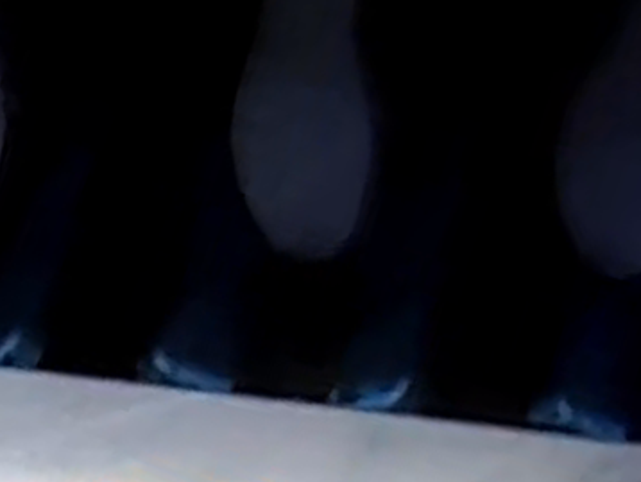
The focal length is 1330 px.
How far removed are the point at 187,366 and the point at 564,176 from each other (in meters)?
0.205

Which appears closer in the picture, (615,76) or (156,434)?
(156,434)

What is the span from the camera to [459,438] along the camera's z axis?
0.579 m

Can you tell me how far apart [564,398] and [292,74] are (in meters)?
0.217

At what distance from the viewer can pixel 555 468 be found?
571 millimetres

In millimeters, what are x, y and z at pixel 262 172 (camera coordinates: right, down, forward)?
(-30, -35, 682)

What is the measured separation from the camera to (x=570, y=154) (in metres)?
0.663

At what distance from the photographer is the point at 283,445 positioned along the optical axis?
569 millimetres

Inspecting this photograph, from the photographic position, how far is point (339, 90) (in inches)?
27.34

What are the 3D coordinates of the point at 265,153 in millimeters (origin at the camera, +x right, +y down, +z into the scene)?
(-28, -45, 686)

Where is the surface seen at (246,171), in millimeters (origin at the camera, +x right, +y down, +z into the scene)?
(-38, -36, 683)

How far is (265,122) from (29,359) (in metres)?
0.172

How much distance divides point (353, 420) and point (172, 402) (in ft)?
0.273

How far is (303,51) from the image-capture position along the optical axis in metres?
0.701

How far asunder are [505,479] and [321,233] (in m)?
0.168

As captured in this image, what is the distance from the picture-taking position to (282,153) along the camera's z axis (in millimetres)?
686

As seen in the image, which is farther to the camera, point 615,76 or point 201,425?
point 615,76

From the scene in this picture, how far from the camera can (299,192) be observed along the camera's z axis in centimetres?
67.9

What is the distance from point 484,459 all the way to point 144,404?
0.499 ft

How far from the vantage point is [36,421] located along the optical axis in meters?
0.587
